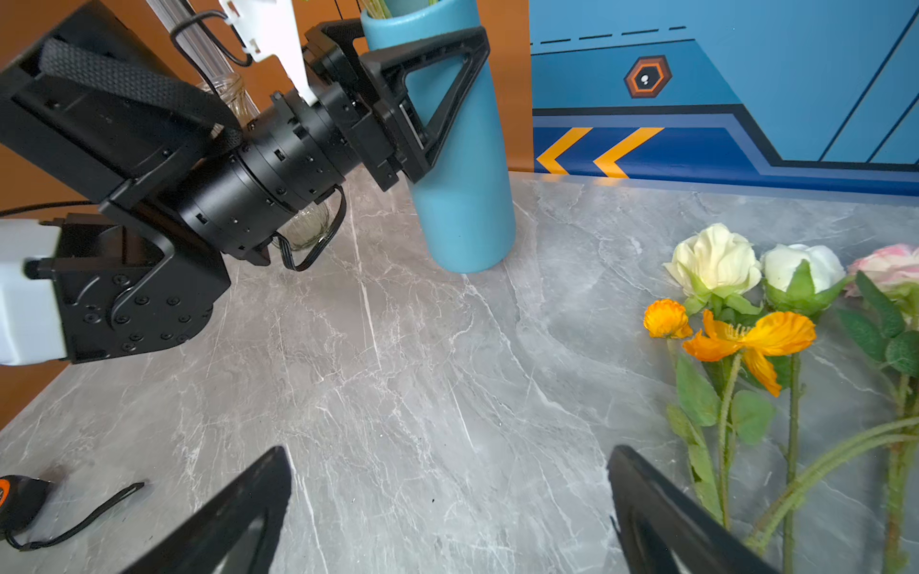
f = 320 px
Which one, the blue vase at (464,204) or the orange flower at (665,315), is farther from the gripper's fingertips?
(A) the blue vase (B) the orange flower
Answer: B
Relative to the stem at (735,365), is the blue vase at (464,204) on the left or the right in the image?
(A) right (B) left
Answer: B
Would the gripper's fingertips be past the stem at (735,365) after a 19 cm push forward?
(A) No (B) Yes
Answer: B
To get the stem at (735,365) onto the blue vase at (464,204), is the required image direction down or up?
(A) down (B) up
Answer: B
